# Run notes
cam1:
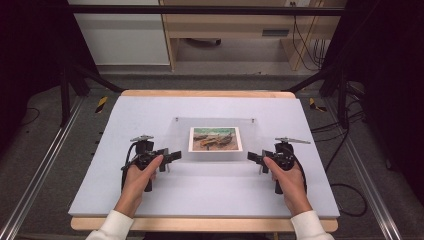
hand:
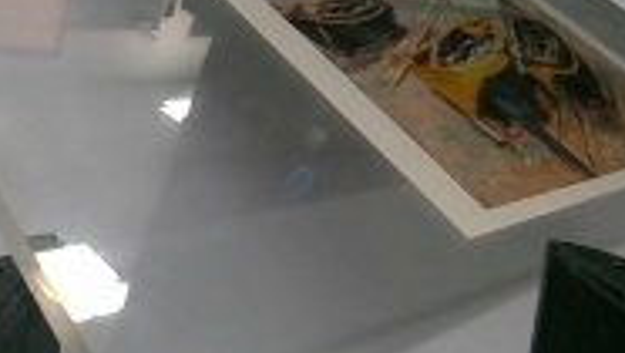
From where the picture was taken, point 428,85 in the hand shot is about 18.2cm away.
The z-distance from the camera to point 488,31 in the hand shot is 23.5cm.
